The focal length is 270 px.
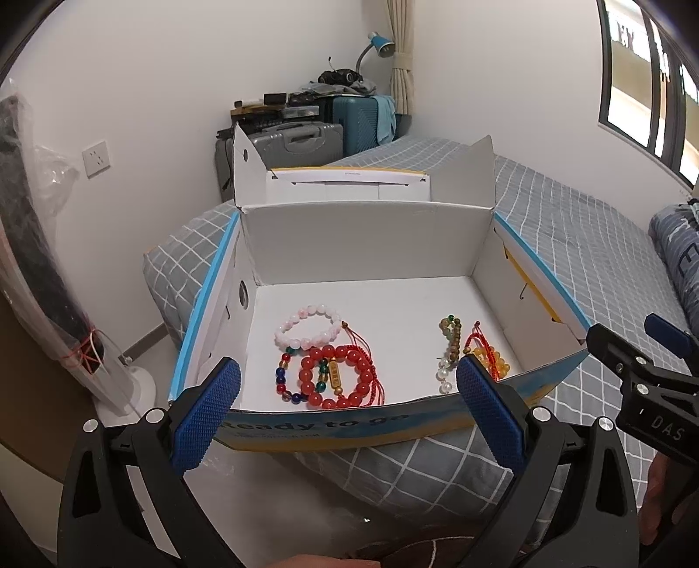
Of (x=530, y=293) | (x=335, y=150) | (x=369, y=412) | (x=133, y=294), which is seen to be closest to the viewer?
(x=369, y=412)

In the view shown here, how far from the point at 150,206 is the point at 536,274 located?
101.7cm

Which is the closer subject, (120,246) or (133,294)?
(120,246)

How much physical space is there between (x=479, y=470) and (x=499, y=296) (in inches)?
8.95

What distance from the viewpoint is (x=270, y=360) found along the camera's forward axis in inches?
10.95

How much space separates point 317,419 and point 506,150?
138.8 cm

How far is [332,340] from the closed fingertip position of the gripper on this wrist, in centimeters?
17.3

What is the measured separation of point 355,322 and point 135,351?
1018 millimetres

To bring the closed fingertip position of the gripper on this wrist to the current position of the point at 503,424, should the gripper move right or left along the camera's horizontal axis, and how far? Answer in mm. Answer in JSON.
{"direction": "right", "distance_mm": 50}

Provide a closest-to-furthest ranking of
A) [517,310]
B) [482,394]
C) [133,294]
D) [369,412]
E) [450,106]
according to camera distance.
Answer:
[482,394], [369,412], [517,310], [133,294], [450,106]

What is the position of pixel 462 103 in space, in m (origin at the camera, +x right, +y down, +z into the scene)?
(0.569, -0.903, 1.009)

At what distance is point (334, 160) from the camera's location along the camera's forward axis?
0.98m

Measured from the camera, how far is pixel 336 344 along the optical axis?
0.30 meters

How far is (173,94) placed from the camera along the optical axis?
560mm

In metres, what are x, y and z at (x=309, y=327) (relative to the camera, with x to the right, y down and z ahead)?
(-0.044, 0.047, 0.314)

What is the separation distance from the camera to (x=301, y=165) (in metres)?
0.85

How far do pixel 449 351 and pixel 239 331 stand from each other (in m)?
0.24

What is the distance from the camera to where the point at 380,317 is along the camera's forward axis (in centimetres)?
32.8

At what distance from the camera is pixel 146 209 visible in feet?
2.26

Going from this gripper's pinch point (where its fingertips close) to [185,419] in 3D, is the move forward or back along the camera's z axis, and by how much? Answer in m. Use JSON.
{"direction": "back", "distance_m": 0.066}

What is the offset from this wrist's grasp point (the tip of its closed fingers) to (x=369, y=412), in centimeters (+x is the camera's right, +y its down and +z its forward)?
(1.3, 3.5, 0.9)

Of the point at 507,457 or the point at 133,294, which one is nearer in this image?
the point at 507,457

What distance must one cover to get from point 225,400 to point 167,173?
927 mm

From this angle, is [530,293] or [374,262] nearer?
[530,293]

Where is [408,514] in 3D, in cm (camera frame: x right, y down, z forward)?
(6.7, 24.8, 21.0)

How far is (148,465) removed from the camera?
1.69 inches

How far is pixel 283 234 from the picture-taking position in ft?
1.03
